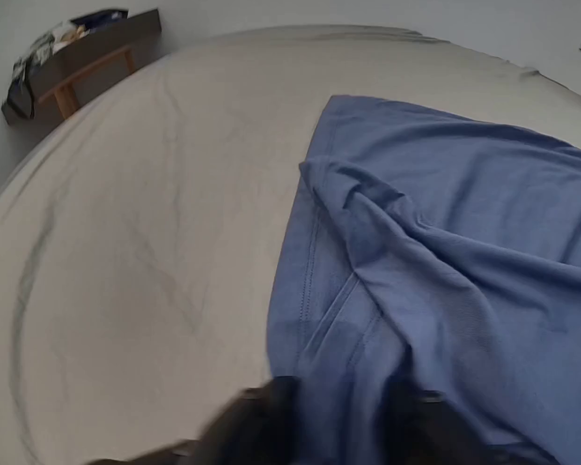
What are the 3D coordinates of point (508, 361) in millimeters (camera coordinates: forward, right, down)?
(102, 120, 71)

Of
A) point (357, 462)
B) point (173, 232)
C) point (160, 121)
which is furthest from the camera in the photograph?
point (160, 121)

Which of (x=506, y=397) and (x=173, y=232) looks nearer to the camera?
(x=506, y=397)

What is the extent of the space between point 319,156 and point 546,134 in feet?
1.180

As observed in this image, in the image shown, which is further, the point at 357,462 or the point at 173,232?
the point at 173,232

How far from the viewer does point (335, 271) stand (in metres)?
0.165

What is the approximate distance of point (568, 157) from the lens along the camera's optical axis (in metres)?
0.190

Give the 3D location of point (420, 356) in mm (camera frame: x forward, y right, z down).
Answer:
(117, 67, 65)

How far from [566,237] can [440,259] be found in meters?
0.144

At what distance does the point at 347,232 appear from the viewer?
176mm

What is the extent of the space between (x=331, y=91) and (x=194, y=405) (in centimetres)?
36.3

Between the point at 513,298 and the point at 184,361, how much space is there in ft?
0.677

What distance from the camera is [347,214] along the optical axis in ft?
0.606

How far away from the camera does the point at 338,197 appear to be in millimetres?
188

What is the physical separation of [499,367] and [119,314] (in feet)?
0.757

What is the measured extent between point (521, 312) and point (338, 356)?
0.128 m

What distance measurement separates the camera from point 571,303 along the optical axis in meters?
0.113

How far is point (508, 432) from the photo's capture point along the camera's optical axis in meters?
0.083

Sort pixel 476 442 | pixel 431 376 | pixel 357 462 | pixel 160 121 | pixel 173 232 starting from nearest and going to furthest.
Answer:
pixel 476 442
pixel 357 462
pixel 431 376
pixel 173 232
pixel 160 121

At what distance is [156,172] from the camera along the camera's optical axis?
24.2 cm

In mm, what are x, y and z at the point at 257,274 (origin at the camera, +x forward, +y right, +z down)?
(151, -19, 24)

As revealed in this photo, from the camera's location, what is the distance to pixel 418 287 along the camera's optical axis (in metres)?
0.148

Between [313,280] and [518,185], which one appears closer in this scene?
[313,280]
